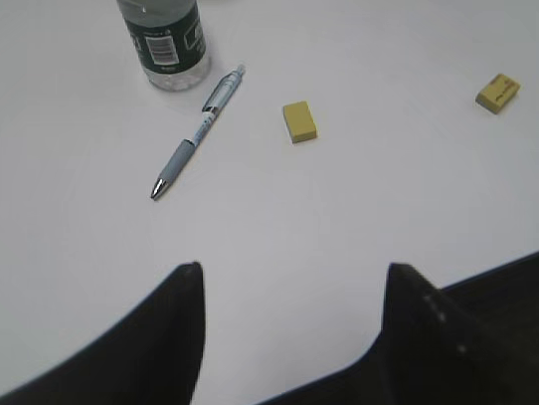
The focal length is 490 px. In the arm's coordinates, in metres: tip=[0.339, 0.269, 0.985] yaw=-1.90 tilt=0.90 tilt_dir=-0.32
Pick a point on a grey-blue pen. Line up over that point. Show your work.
Grey-blue pen: pixel (200, 133)
Where the gripper would land: (289, 397)
Error right in the image: about -0.074 m
Error up in the image: about 0.198 m
Image right, in the arm's axes = (cos(yaw), sin(yaw)) = (cos(-1.90), sin(-1.90)) = (-0.323, -0.946)
Image up, in the arm's axes = (-sin(yaw), cos(yaw)) = (0.946, -0.323)
Move = error right * image right + error up * image up = -0.074 * (-0.323, -0.946) + 0.198 * (0.946, -0.323) = (0.211, 0.006) m
New position = tip + move = (0.339, 0.269) + (0.211, 0.006) = (0.550, 0.275) m
Distance to move = sqrt(0.211^2 + 0.006^2) = 0.211 m
Already lined up (within 0.02 m)? 0.211 >= 0.02, so no
